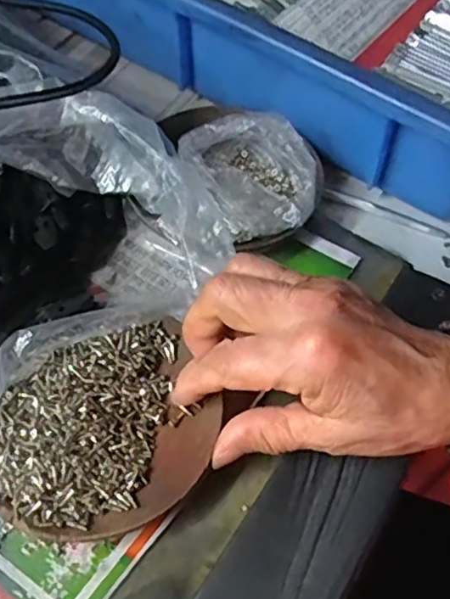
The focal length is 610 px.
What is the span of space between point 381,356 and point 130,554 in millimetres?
135

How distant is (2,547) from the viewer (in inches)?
10.30

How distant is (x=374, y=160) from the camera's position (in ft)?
1.204

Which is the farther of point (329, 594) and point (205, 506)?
point (205, 506)

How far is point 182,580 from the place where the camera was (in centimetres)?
25.2

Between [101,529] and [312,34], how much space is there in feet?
1.129

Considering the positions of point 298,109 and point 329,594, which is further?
point 298,109

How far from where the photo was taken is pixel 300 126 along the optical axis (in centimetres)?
39.0

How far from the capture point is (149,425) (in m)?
0.285

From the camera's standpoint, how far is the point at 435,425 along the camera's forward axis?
242mm

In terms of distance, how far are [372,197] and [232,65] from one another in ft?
0.390

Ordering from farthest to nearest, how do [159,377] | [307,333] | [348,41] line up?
[348,41] → [159,377] → [307,333]

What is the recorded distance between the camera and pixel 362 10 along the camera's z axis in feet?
1.467

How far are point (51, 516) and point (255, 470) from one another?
0.302 feet

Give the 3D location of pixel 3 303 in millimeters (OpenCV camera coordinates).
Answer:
(-107, 3, 301)

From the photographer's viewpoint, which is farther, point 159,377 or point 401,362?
point 159,377

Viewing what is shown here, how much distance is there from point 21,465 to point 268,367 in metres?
0.117

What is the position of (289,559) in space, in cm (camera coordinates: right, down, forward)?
(2.8, 11.0, 25.1)

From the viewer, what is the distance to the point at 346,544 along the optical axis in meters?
0.256

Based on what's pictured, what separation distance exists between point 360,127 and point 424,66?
10.2cm

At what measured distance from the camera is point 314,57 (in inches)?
13.39

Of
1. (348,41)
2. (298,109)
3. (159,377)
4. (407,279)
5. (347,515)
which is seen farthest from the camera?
(348,41)

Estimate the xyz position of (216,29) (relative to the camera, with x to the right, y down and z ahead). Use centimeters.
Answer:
(-0.5, -15.8, 37.3)
